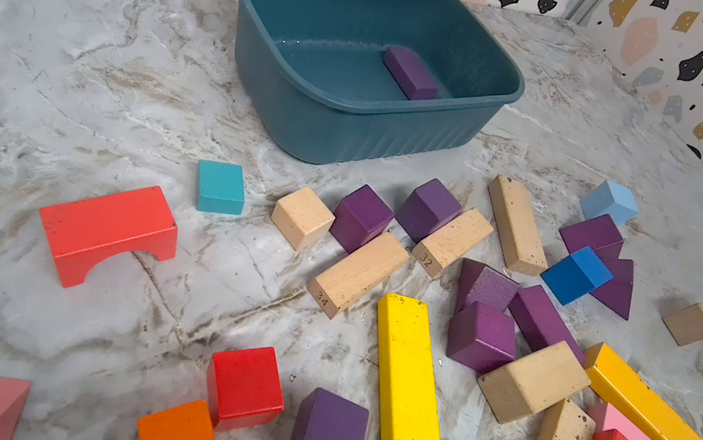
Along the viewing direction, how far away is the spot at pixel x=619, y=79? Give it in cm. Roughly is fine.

Close to 70 cm.

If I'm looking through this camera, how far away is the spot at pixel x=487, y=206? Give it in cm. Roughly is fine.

37 cm, roughly.

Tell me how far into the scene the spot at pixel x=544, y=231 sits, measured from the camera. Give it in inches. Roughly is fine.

15 in from the camera.

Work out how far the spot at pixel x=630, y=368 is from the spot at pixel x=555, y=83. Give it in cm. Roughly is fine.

roughly 38 cm

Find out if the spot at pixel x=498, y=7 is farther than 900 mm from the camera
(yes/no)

No.

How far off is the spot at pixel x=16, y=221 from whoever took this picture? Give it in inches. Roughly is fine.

Close to 7 in.

